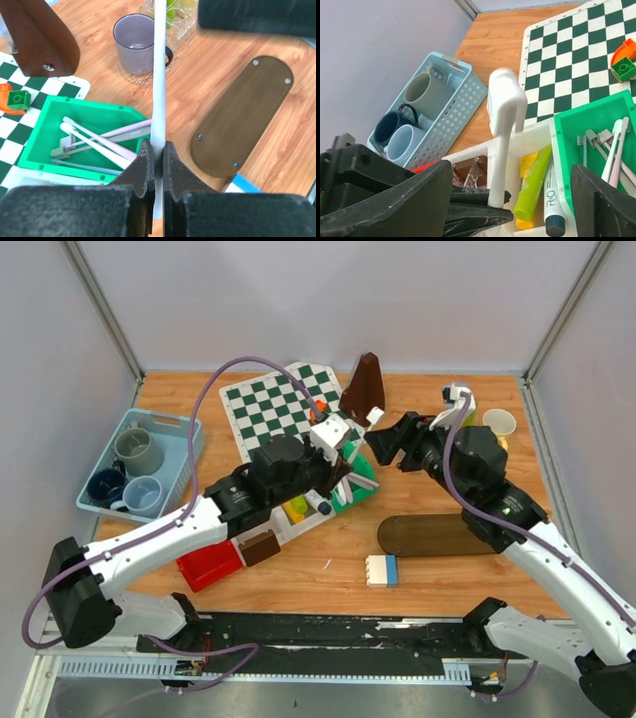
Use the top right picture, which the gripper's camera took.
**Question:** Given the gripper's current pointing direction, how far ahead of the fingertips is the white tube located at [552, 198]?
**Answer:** That'd be 11 cm.

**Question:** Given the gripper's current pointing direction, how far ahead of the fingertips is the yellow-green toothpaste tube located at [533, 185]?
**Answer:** That'd be 14 cm.

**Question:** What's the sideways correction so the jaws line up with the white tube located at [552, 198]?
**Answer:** About 5 cm to the right.

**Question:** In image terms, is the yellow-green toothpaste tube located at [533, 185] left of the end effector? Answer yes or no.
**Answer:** no

